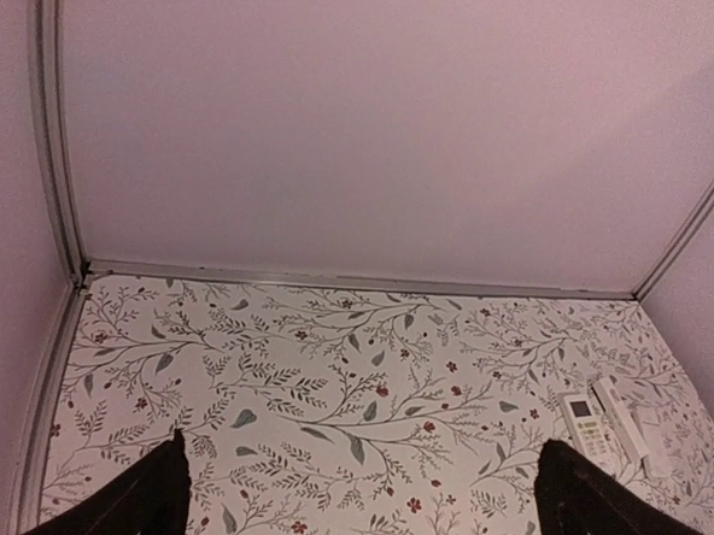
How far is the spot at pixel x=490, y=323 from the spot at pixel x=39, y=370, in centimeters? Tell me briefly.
Around 65.1 cm.

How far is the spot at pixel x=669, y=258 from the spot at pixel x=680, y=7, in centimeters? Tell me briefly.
Around 60.6 cm.

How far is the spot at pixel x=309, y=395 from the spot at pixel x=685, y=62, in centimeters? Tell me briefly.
Around 76.1 cm.

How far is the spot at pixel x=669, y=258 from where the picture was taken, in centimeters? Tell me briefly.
79.4 cm or so.

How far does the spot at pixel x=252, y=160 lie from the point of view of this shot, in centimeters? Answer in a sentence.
I'd say 48.5 cm.

